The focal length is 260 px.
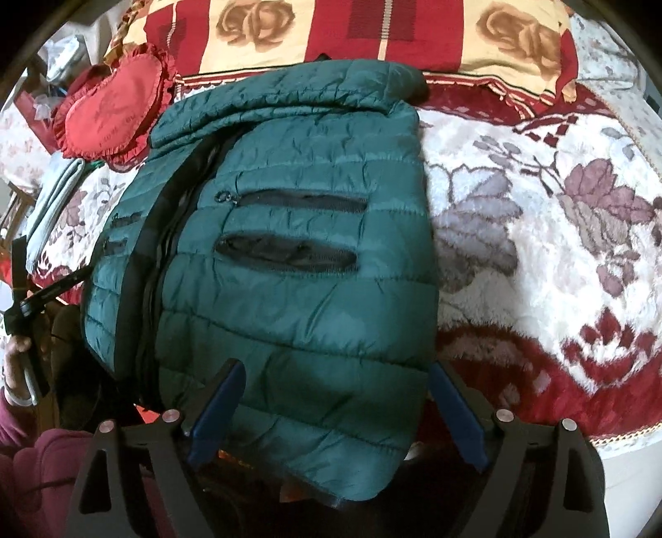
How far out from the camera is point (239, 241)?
17.7 cm

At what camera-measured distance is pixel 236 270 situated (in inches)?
6.61

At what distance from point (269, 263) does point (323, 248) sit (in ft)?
0.120

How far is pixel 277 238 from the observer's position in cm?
17.0

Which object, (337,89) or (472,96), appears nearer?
(337,89)

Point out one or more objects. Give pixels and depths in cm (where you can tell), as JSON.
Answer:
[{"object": "rose-patterned pillow", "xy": [372, 37]}, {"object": "floral blanket", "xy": [538, 248], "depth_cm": 15.8}]

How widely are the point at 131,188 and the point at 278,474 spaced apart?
442 mm

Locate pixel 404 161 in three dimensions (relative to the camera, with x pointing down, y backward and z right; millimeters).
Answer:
(-102, -174, 55)

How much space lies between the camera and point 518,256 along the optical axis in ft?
0.518

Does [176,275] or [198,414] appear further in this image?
[176,275]

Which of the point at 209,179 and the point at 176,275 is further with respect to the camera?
the point at 209,179

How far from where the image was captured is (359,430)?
11.6cm

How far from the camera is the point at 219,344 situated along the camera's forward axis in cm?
15.7

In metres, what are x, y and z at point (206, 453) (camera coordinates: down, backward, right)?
(0.052, -0.063, -0.041)

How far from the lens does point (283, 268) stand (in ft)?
0.521

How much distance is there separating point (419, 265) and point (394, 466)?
0.114 m

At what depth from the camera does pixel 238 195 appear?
7.73 inches

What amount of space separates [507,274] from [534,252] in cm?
3.9
